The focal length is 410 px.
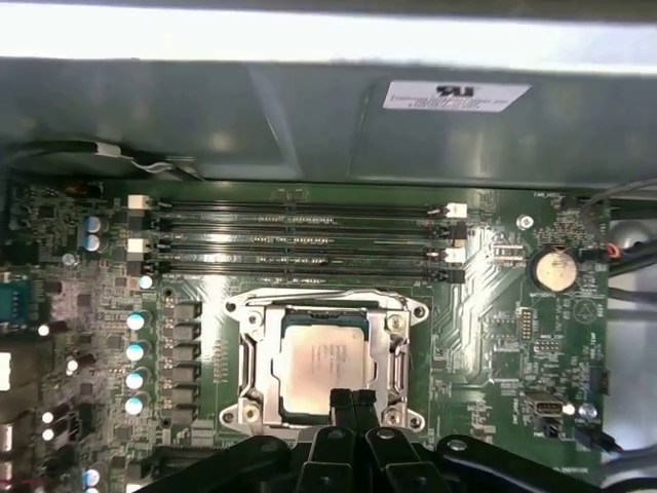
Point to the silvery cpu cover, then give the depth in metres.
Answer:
[258, 363], 0.198 metres

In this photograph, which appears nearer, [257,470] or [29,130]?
[257,470]

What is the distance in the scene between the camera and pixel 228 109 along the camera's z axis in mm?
111

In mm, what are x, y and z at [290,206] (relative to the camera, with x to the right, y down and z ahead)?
(-18, -22, 203)

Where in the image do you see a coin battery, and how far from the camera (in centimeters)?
[554, 270], 19.9 centimeters

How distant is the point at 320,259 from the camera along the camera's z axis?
203 mm

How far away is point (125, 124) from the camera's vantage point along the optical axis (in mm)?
132

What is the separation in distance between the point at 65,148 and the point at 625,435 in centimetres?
30.1

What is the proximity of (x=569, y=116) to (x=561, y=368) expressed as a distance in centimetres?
14.9

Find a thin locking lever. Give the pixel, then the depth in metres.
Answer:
(331, 294), 0.202 metres

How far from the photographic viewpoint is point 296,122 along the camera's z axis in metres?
0.119

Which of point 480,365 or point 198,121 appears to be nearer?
point 198,121

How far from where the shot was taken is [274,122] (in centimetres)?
12.1

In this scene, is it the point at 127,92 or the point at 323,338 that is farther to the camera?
the point at 323,338

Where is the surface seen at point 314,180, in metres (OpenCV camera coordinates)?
(-0.006, -0.035, 0.202)

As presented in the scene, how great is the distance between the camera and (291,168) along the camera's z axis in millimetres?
186

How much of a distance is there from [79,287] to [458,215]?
0.190 meters

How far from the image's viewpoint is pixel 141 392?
0.203 m

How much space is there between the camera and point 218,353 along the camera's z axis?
204 millimetres
